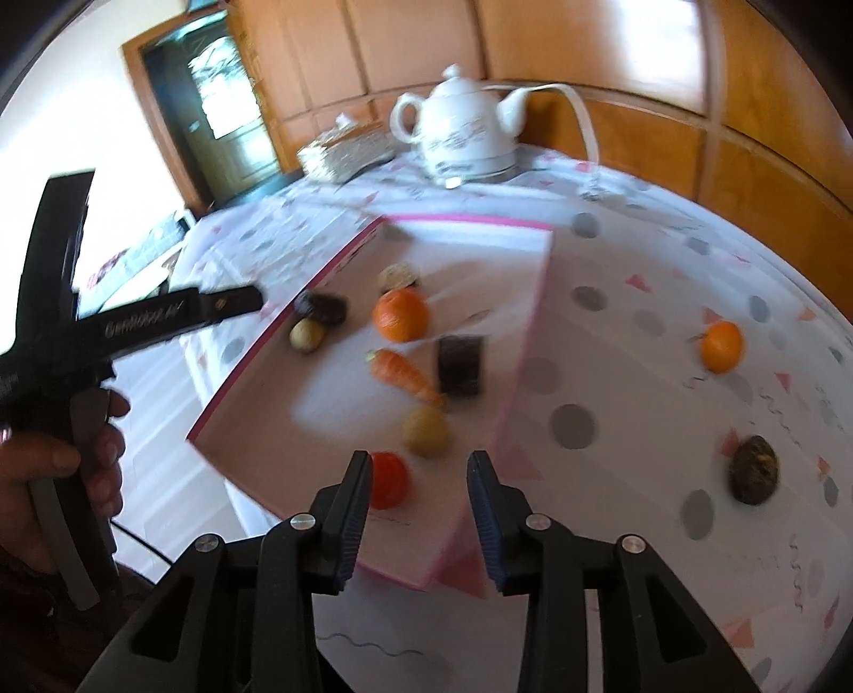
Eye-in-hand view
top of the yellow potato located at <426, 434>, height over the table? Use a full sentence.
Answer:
Measured up from the table, the highest point of the yellow potato located at <426, 434> is at 2.4 centimetres.
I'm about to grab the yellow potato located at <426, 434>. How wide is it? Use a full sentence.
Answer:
A grasp on the yellow potato located at <426, 434> requires a jaw opening of about 2.5 centimetres.
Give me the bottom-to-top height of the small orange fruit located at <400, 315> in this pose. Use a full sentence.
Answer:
In this pose, the height of the small orange fruit located at <400, 315> is 3.5 centimetres.
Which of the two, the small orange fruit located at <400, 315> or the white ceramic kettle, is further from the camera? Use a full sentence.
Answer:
Out of the small orange fruit located at <400, 315> and the white ceramic kettle, the one further from the camera is the white ceramic kettle.
